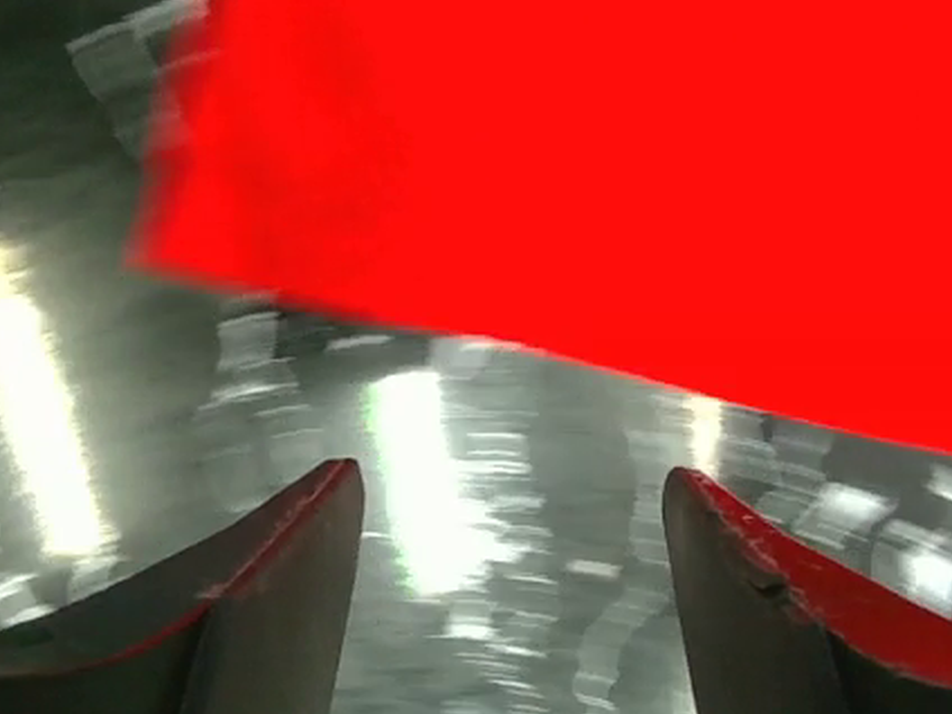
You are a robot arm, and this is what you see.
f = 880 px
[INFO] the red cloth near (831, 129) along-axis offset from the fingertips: 11 centimeters
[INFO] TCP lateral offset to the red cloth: right 8 centimeters
